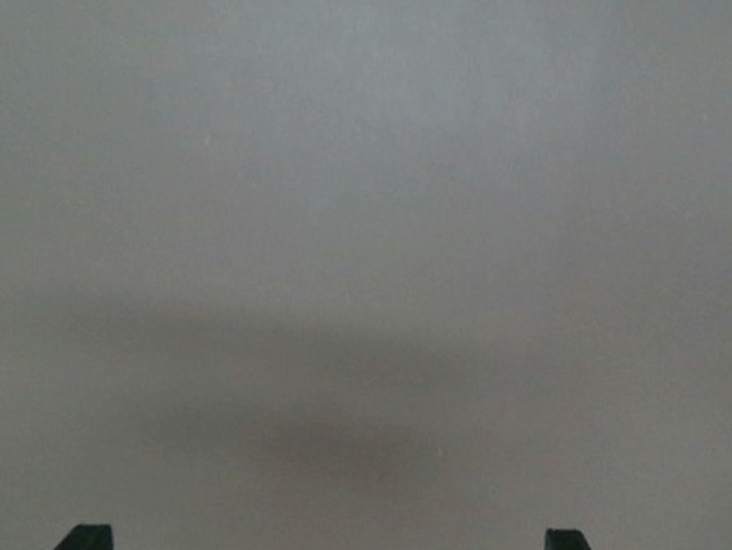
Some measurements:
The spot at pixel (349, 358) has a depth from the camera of 22 in.
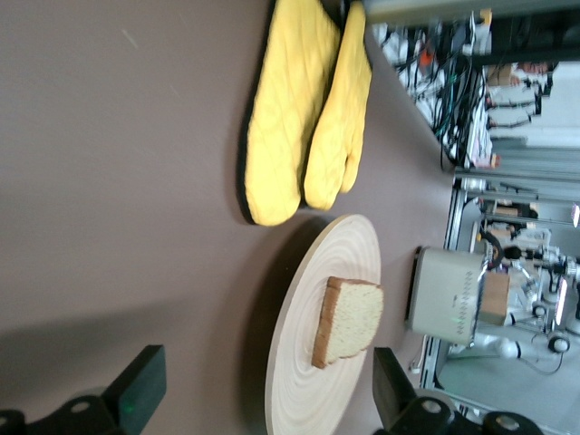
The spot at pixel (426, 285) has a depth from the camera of 38 in.
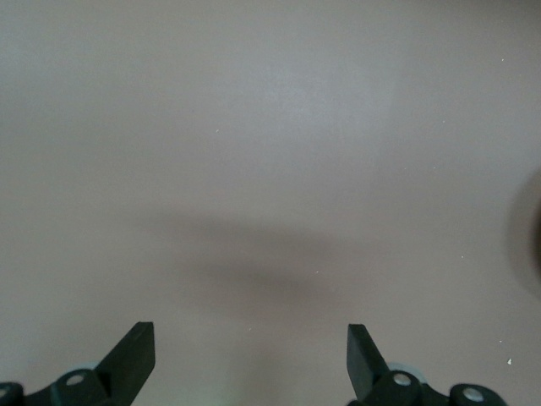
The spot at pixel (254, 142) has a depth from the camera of 21 in.
